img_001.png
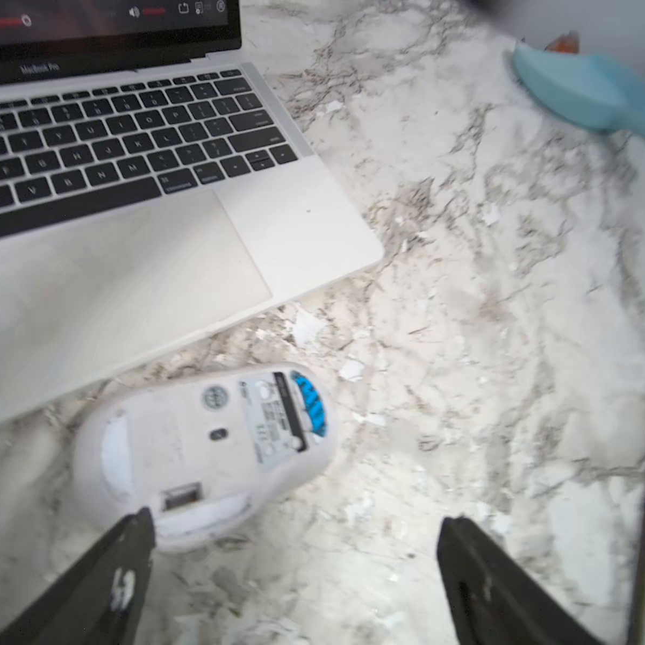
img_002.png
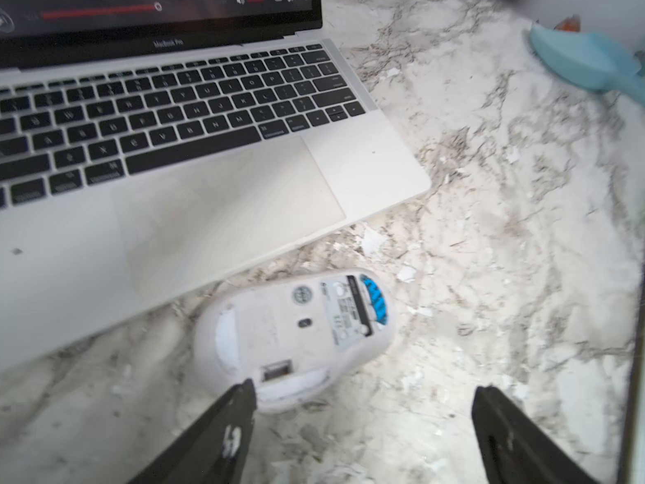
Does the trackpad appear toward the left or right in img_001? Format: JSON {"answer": "left"}
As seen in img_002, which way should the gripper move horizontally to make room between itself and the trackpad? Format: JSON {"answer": "right"}
